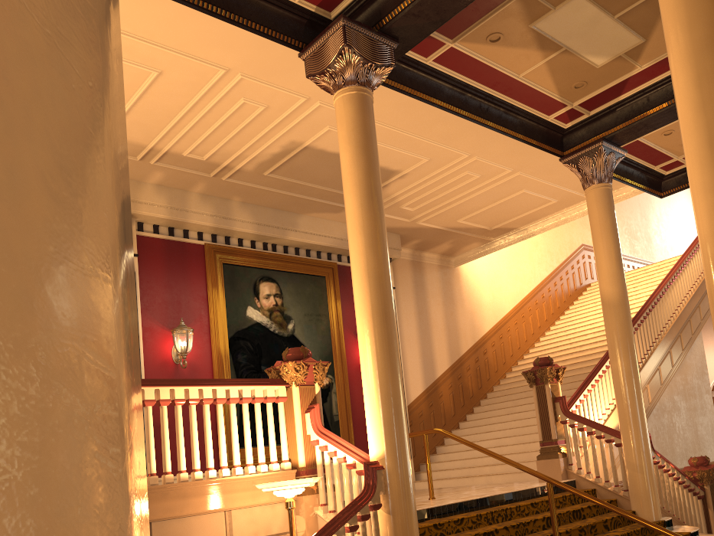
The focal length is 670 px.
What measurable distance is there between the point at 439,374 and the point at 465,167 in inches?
188

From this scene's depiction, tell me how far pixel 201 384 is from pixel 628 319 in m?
5.53

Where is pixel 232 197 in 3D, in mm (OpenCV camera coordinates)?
(-1887, -1038, 10564)

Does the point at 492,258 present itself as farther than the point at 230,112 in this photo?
Yes

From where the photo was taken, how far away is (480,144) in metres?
9.65

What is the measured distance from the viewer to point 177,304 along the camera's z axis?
998cm

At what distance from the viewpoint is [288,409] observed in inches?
255

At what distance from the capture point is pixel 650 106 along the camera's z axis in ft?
27.5

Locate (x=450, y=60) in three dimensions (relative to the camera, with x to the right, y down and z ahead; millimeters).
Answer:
(976, -2179, 7487)

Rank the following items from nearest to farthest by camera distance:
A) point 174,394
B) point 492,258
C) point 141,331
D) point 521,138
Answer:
1. point 174,394
2. point 521,138
3. point 141,331
4. point 492,258

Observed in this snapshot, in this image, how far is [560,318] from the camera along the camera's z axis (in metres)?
16.8

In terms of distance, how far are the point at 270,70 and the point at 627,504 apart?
22.2 feet

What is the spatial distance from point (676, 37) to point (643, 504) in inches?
248

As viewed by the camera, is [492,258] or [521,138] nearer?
[521,138]

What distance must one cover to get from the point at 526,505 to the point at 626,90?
518 centimetres

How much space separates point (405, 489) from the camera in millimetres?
5268

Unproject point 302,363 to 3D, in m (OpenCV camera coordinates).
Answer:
(-0.52, 0.92, 6.46)

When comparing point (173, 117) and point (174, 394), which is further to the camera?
point (173, 117)

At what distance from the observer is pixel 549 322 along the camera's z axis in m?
16.4

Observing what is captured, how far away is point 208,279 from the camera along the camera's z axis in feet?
34.0

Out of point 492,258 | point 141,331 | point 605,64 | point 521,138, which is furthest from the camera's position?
point 492,258

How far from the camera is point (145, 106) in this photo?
805 cm

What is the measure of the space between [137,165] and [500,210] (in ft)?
20.2
